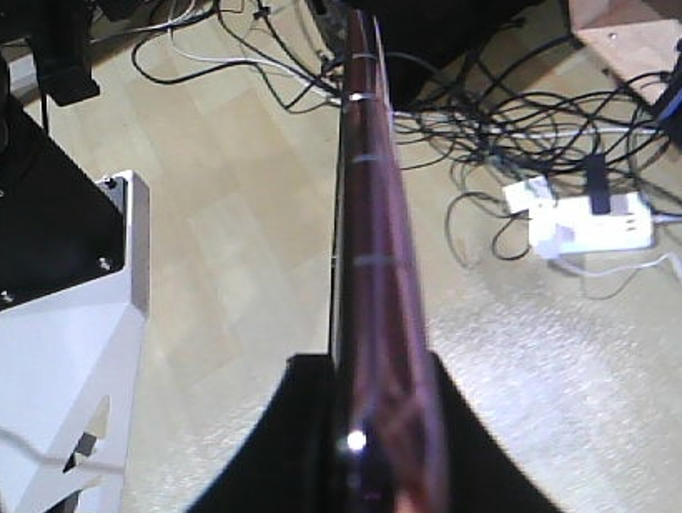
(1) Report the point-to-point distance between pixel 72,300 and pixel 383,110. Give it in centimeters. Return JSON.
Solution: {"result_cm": 38.0}
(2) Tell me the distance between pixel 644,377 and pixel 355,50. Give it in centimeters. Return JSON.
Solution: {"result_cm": 109.5}
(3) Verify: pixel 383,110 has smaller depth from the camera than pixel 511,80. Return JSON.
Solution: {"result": true}
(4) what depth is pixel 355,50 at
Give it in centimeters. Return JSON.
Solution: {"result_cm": 17.4}
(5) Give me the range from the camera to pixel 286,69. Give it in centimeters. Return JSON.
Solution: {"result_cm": 173.2}
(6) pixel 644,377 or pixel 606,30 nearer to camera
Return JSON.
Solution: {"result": "pixel 644,377"}
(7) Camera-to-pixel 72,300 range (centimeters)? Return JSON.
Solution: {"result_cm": 49.3}
